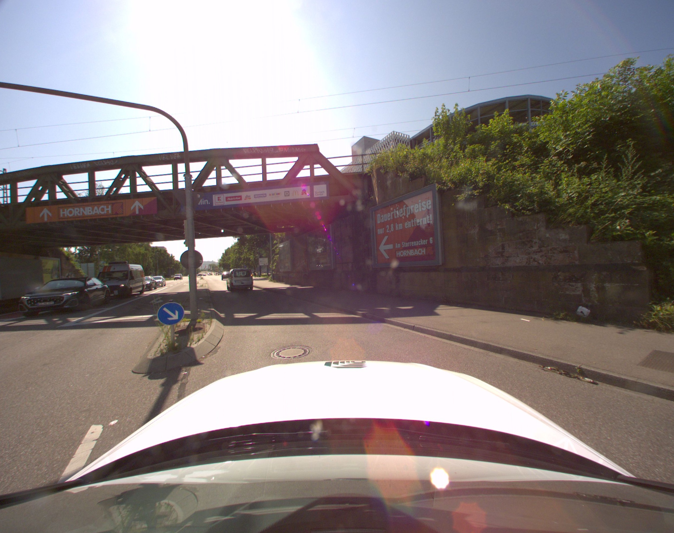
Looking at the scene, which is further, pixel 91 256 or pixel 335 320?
pixel 91 256

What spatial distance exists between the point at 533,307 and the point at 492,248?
6.26 feet

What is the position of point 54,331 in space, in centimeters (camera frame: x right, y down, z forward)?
(-928, 213, 814)

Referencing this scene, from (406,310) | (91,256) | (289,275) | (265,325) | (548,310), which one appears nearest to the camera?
(548,310)

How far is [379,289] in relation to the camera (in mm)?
12160

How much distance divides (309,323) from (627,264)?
741cm

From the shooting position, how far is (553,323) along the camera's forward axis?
559cm

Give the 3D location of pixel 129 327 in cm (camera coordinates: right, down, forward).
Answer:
(-697, 200, 828)

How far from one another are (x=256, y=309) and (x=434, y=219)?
316 inches

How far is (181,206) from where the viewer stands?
7.47 m

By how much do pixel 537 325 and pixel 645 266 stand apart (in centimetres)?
223

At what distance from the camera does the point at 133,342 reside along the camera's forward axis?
20.5ft

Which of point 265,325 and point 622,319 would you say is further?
point 265,325

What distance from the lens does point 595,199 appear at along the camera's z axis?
6429mm

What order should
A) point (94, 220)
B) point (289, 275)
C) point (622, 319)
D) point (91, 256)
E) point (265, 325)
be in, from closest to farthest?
point (622, 319), point (265, 325), point (94, 220), point (289, 275), point (91, 256)

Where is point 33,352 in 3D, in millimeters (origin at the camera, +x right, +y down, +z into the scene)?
(-7145, 2007, 5849)

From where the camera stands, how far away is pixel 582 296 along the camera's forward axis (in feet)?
18.5

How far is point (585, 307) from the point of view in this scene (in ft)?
18.5

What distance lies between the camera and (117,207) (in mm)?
15468

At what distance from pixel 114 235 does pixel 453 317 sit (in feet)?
83.6

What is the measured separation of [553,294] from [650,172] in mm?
4462

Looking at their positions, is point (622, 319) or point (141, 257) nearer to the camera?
point (622, 319)

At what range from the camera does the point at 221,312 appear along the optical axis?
10299 millimetres
